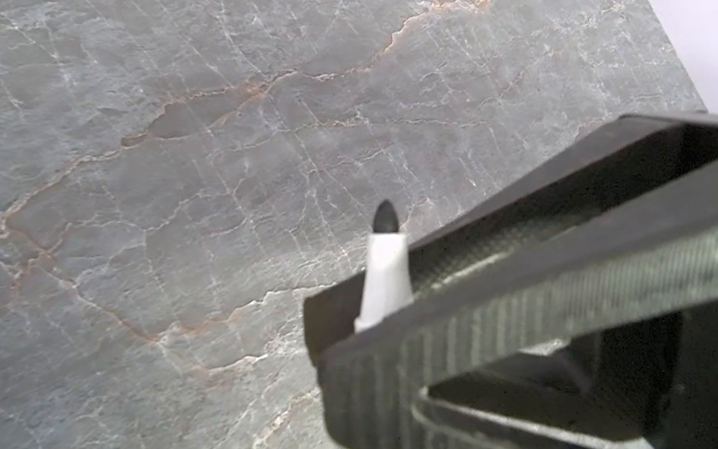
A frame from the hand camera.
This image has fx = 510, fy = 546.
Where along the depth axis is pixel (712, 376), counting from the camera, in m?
0.073 metres

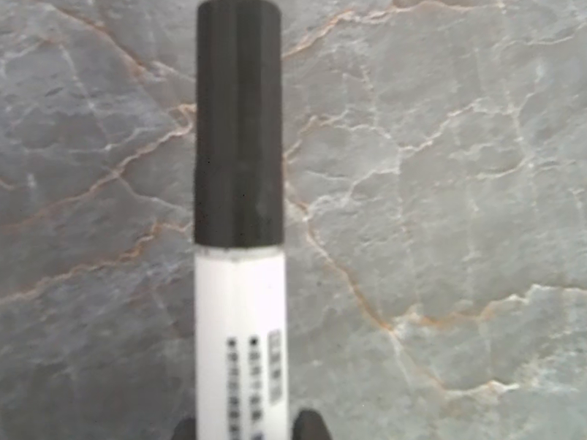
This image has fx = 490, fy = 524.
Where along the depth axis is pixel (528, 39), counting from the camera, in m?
0.151 metres

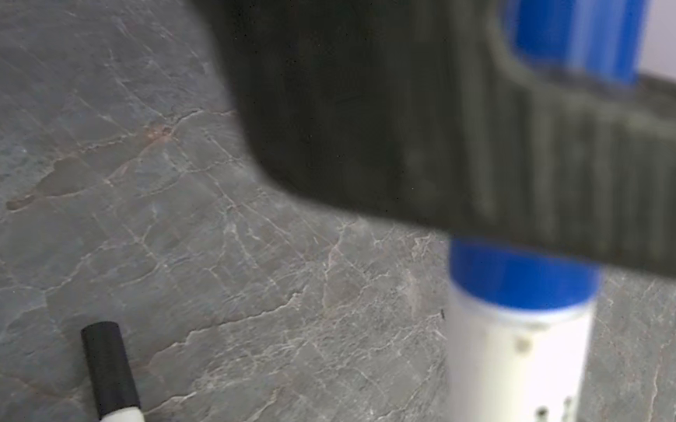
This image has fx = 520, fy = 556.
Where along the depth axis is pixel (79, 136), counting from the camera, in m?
0.284 metres

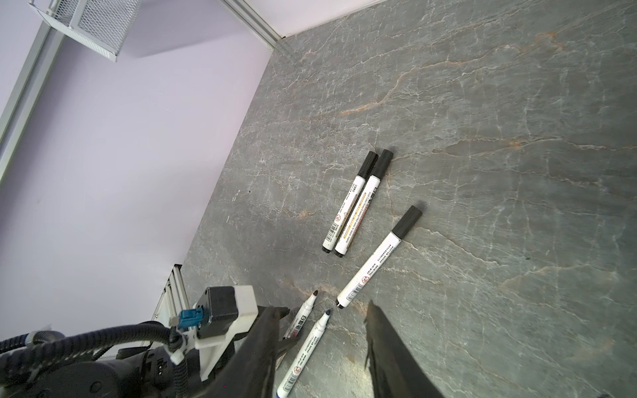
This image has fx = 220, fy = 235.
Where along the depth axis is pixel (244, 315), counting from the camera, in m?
0.202 metres

